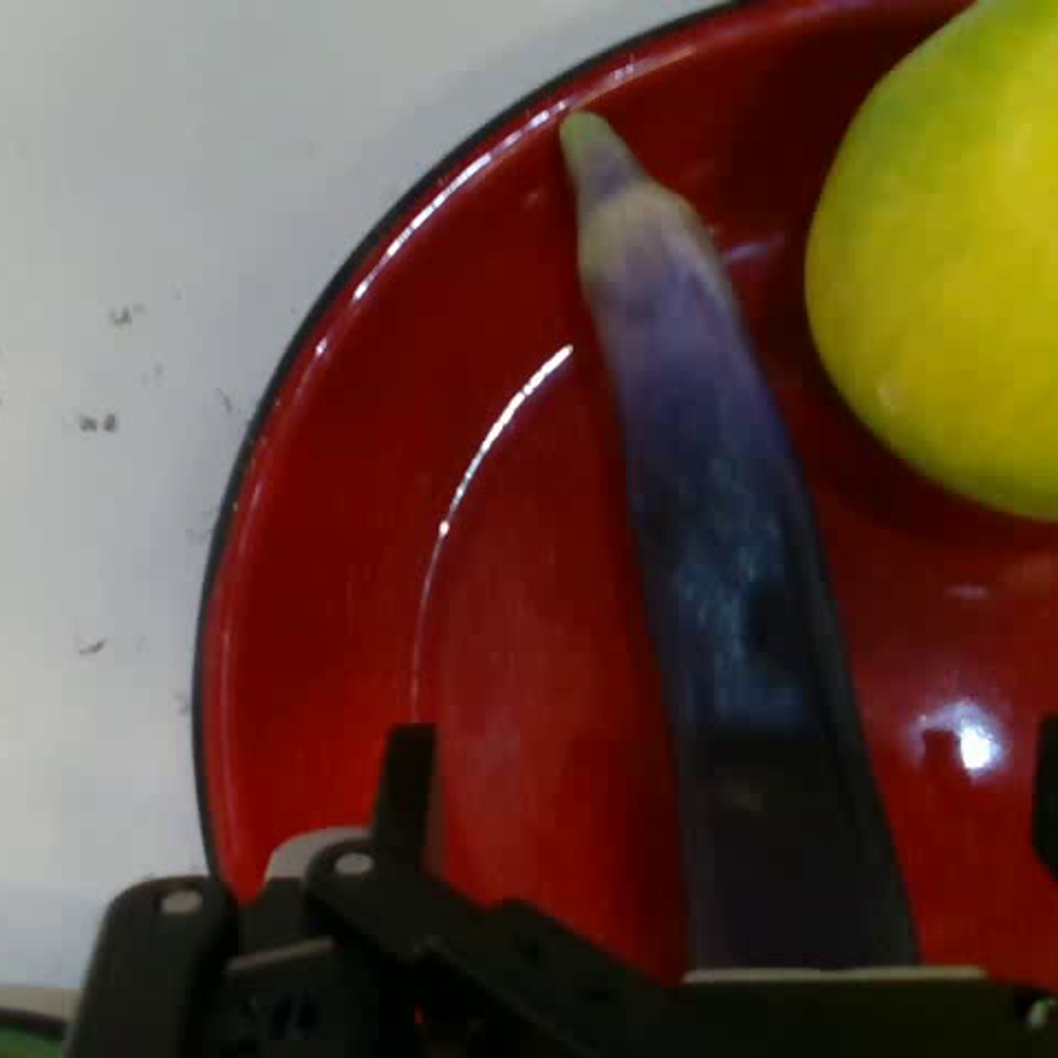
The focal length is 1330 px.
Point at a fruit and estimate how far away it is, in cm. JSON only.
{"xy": [1012, 267], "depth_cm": 19.0}
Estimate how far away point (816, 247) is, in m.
0.219
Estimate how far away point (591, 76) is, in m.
0.247
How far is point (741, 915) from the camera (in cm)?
21.1
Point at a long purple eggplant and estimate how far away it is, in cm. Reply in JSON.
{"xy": [726, 554], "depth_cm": 22.2}
